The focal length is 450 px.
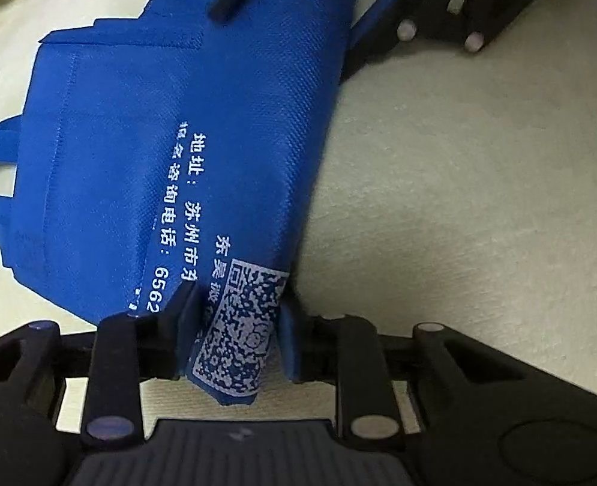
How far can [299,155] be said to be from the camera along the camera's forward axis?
15.9 centimetres

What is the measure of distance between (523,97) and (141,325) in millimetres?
163

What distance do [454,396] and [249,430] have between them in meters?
0.035

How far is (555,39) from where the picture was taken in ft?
0.519

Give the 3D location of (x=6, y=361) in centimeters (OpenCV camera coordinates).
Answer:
(-6.3, 2.8, 8.1)

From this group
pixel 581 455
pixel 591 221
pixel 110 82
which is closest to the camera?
pixel 581 455

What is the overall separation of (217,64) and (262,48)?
0.020 meters

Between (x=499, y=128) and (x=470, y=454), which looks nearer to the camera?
(x=470, y=454)

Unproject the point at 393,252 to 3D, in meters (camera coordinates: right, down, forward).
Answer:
(0.036, 0.004, 0.168)

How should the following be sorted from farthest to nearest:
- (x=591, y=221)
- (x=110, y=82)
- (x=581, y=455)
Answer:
(x=110, y=82)
(x=591, y=221)
(x=581, y=455)

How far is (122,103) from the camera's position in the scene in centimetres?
18.2

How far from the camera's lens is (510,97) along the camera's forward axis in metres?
0.162

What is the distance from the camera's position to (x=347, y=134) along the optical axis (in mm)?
188

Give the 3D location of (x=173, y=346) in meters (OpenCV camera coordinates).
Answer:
(-0.030, 0.026, 0.104)

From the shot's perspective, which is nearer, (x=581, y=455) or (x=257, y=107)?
(x=581, y=455)

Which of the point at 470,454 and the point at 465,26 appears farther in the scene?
the point at 465,26

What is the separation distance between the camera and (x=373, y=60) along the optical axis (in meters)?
0.192

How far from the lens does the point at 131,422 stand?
6.4cm

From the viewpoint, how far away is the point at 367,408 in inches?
2.82

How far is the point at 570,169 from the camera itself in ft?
0.482

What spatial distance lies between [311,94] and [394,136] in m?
0.042

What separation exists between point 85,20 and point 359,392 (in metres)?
0.365
